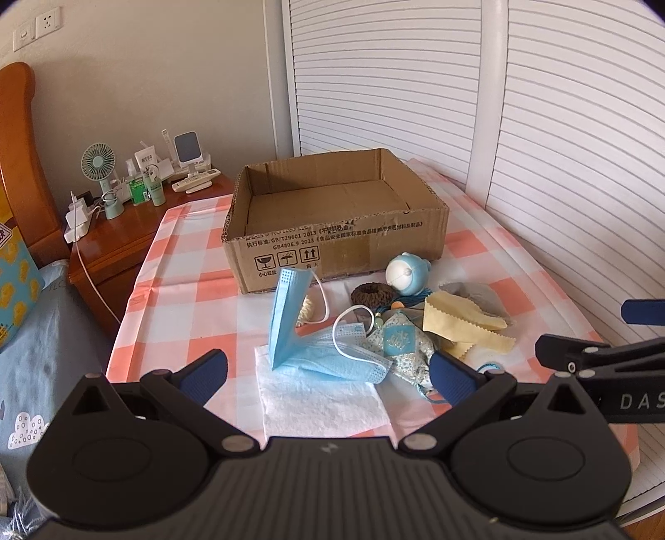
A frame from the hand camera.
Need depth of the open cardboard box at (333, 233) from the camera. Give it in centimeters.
31.3cm
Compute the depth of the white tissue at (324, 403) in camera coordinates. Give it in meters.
0.236m
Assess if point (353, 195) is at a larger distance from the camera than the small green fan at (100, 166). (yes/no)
No
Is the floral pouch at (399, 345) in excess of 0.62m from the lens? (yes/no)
No
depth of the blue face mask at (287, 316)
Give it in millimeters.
244mm
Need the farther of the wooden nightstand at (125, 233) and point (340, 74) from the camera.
Point (340, 74)
